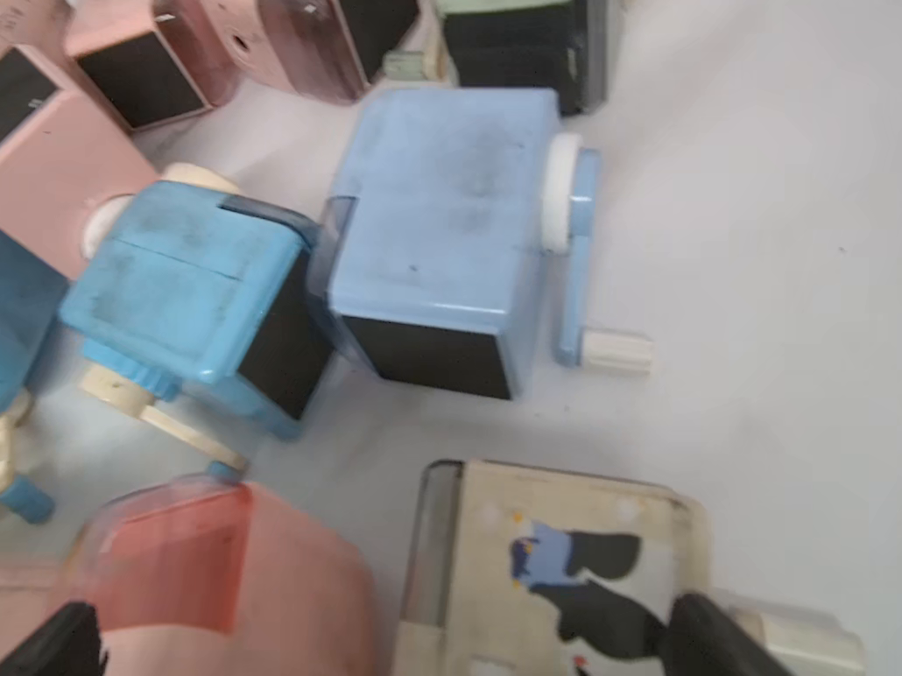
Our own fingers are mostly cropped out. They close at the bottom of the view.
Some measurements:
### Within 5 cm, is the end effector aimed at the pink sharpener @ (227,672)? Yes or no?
yes

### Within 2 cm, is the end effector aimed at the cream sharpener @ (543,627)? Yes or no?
no

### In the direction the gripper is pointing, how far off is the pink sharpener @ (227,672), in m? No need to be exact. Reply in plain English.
The approach depth from the fingertips to the pink sharpener @ (227,672) is about 0.01 m.

